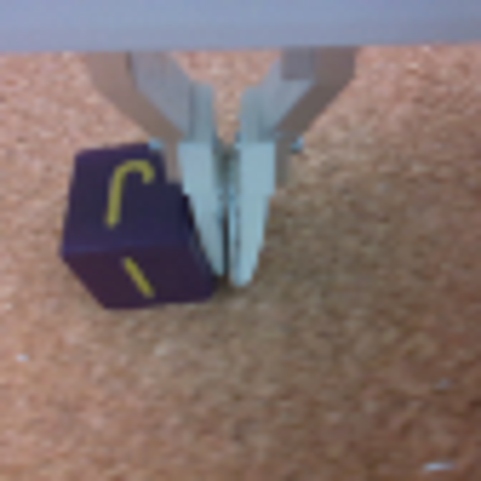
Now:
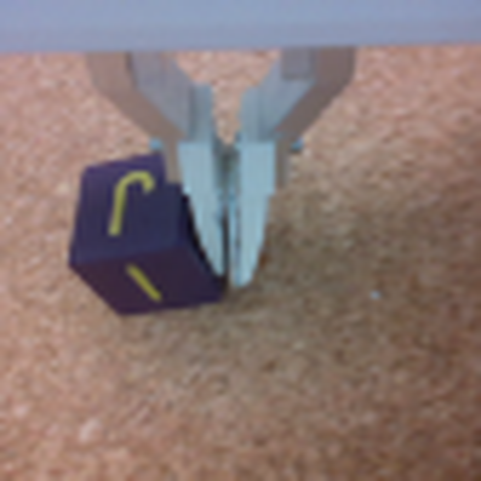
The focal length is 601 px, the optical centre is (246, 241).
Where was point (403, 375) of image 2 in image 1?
[40, 435]
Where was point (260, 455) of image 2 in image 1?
out of view
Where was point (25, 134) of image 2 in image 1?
out of view
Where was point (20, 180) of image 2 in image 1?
out of view
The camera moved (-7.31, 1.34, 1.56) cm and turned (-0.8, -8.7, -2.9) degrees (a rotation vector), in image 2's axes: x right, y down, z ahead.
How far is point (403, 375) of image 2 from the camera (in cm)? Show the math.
Match in image 1: (40, 435)
Lens distortion: small
Without the rotation = (40, 435) rotated by (0.8, 8.7, 2.9) degrees = (129, 410)
Parallax in x = 129 - 403 = -274 px
Pixels from centre = 129 - 246 = -117 px
Depth = (focal length * move right - pixels from centre * move ahead) / parallax = (601 * (-7.31) - (-117) * 1.56) / (-274) = (-4393.31 - (-182.52)) / (-274) = -4210.79 / (-274) = 15.4 cm
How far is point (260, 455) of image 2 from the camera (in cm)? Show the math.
Match in image 1: out of view, so can't triangulate
Depth ~ 15.7 cm
